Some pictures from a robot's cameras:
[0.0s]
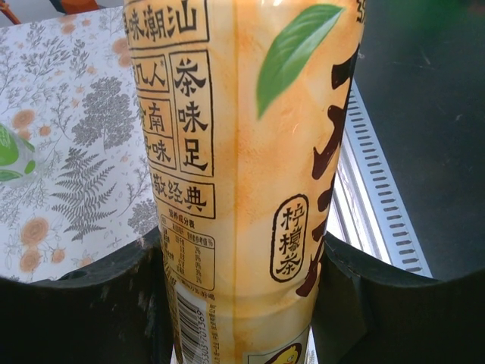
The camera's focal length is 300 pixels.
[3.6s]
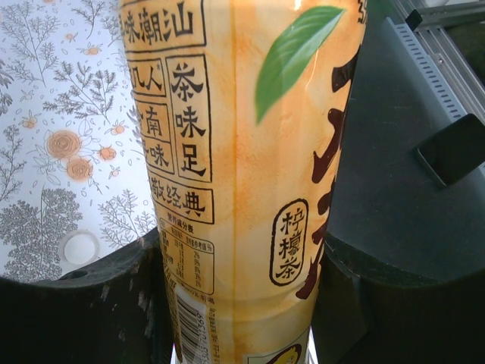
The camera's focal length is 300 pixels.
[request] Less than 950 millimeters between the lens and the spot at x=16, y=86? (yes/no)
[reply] yes
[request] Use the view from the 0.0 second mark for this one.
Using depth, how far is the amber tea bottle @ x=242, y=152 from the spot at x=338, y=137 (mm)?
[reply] about 26 millimeters
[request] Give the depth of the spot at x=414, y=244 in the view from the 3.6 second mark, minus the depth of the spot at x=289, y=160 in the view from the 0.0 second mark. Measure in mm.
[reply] 363 millimeters
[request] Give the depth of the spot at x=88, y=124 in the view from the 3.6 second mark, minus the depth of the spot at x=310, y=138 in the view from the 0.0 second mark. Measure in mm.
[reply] 332 millimeters
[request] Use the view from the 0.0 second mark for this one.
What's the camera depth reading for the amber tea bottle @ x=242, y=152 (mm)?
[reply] about 60 millimeters
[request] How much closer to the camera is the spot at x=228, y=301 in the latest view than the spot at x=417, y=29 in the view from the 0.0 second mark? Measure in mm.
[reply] 432 millimeters
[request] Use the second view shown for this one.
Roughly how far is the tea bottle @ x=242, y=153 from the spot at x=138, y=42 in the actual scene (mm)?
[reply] about 32 millimeters
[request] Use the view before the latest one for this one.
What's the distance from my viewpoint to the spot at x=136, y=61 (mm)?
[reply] about 67 millimeters
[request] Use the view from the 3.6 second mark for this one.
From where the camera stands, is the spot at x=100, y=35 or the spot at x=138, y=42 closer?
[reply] the spot at x=138, y=42
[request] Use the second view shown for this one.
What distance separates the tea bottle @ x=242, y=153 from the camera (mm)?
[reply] about 59 millimeters
